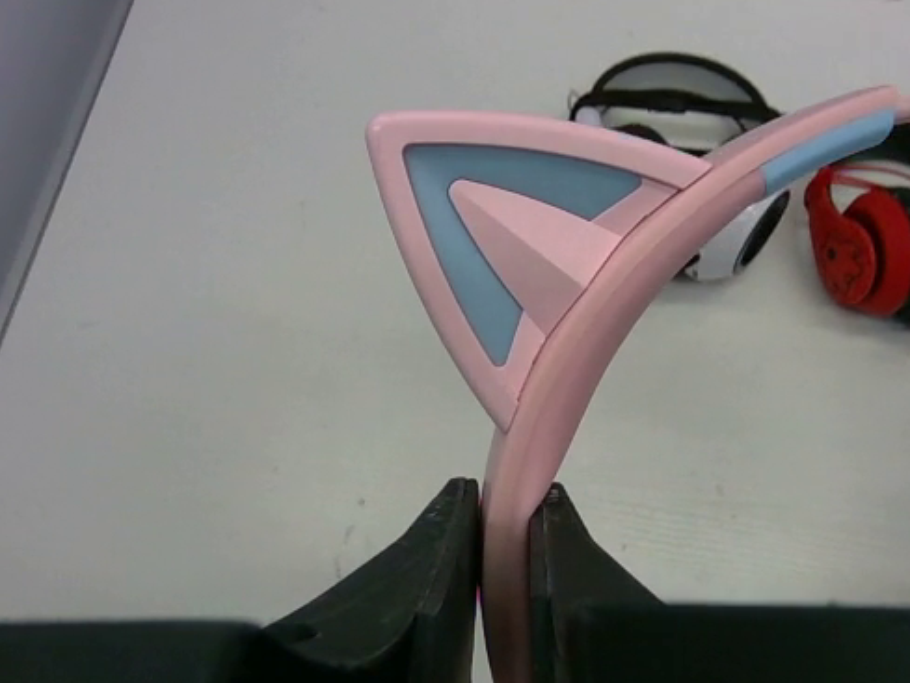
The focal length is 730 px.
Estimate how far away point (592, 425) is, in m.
0.500
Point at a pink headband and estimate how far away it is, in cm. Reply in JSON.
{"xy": [579, 276], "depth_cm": 11.7}
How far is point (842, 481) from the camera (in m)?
0.500
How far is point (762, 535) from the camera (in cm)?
48.5
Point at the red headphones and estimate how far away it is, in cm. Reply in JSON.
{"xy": [886, 263], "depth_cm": 47.5}
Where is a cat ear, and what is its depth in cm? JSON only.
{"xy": [510, 207], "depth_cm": 11.8}
